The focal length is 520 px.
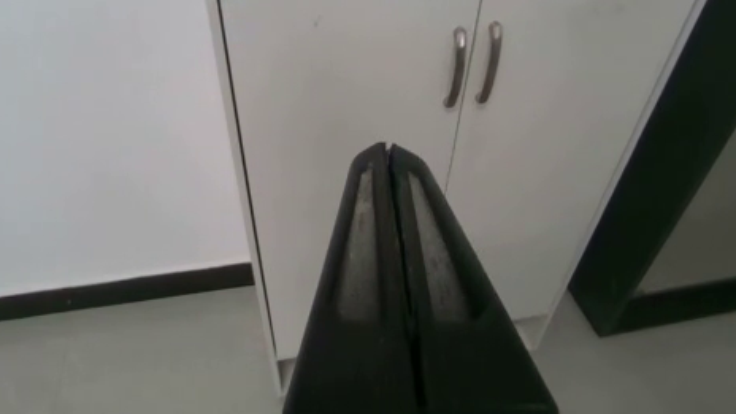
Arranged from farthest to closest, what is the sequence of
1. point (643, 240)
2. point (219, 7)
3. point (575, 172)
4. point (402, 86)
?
point (643, 240), point (575, 172), point (402, 86), point (219, 7)

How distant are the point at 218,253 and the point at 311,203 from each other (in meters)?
0.58

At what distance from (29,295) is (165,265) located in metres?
0.30

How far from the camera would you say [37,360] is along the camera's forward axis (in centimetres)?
111.7

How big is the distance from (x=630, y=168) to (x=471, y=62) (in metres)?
0.59

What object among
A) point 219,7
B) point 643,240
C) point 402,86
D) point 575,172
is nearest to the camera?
point 219,7

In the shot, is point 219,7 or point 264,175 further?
point 264,175

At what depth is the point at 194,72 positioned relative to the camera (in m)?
0.86

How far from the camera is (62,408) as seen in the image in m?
1.06

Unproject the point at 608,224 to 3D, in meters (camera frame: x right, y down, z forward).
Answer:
(0.515, 0.037, 1.133)

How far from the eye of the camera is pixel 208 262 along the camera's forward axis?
120.0 cm

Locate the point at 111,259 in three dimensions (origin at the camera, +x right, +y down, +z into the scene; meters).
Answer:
(-0.567, 0.116, 1.123)

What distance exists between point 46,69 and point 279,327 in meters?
0.57

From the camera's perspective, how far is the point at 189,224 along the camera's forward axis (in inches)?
43.59

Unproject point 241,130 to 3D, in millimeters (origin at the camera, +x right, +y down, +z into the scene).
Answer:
(-141, -85, 567)

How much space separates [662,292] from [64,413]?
129.1 cm

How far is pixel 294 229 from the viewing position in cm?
70.8

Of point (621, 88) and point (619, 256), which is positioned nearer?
point (621, 88)

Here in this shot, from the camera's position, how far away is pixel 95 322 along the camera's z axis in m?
1.18

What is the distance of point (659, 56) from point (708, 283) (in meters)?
0.72

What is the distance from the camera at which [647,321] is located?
4.036ft

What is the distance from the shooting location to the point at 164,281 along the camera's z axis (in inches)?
46.98

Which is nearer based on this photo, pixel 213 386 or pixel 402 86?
pixel 402 86
